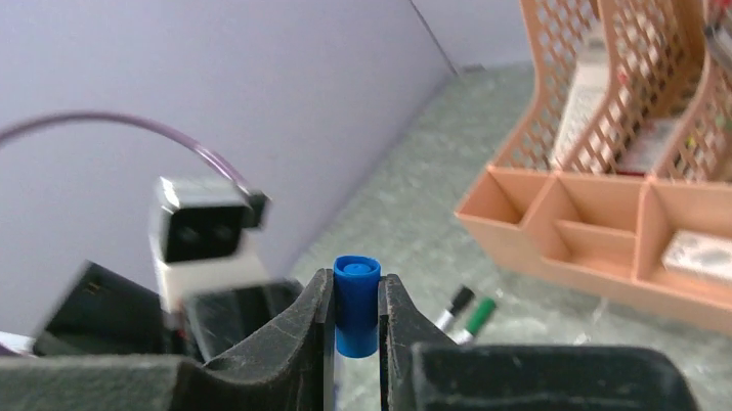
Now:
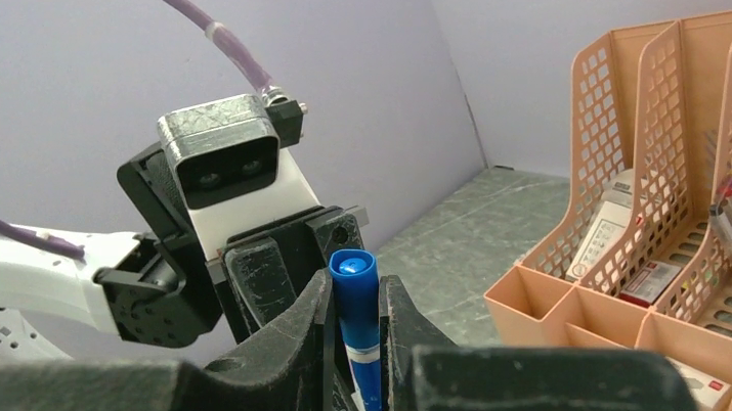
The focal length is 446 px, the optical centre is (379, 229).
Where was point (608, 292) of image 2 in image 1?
[601, 173]
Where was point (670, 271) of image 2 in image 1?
[672, 128]
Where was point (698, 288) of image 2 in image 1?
[709, 139]
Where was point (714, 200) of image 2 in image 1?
[708, 20]
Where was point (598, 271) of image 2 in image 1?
[582, 151]
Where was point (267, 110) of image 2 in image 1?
moved
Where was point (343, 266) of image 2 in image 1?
moved
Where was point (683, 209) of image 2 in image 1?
[677, 50]
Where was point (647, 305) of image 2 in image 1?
[645, 176]
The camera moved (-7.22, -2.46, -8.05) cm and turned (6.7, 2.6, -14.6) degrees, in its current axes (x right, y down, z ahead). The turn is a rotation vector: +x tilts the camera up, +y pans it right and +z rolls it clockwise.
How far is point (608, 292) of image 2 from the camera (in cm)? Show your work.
Same point in image 1: (601, 173)
Lens distortion: small
Corrected for the turn = (601, 173) rotated by (-6.7, -2.6, 14.6) degrees = (577, 279)
Disparity in x = 577 - 608 = -31 px
Pixels from centre = 577 - 379 = 198 px
Depth = (focal length · move right - pixels from centre · move ahead) / disparity = (446 · (-7.22) - 198 · (-8.05)) / (-31) = (-3220.12 - (-1593.9)) / (-31) = -1626.22 / (-31) = 52.5 cm
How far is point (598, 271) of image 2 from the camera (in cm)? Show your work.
Same point in image 1: (582, 151)
Lens distortion: small
Corrected for the turn = (582, 151) rotated by (-6.7, -2.6, 14.6) degrees = (563, 254)
Disparity in x = 563 - 598 = -35 px
Pixels from centre = 563 - 379 = 184 px
Depth = (focal length · move right - pixels from centre · move ahead) / disparity = (446 · (-7.22) - 184 · (-8.05)) / (-35) = (-3220.12 - (-1481.2)) / (-35) = -1738.92 / (-35) = 49.7 cm
